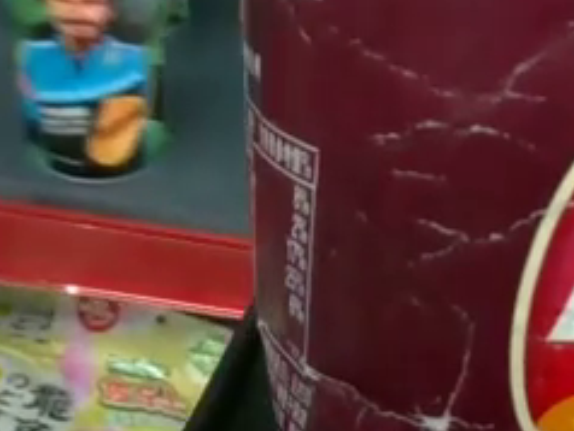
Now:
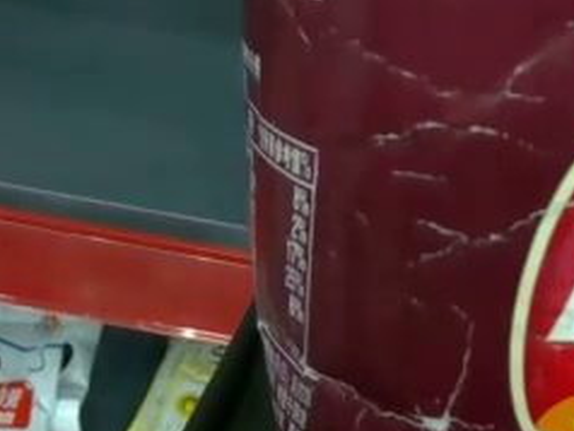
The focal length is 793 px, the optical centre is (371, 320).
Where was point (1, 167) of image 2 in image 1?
out of view
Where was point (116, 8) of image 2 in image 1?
out of view
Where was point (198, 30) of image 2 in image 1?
out of view
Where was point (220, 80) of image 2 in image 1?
out of view
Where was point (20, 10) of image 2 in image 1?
out of view
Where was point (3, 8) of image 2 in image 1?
out of view
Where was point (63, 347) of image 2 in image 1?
out of view
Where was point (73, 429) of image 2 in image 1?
out of view
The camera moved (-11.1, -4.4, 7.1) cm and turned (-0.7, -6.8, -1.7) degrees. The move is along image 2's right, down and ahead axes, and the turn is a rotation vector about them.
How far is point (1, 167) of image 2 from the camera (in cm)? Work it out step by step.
Same point in image 1: out of view, so can't triangulate
Depth by eye ≈ 31.2 cm
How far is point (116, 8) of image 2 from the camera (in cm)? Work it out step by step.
Same point in image 1: out of view, so can't triangulate
Depth by eye ≈ 40.3 cm
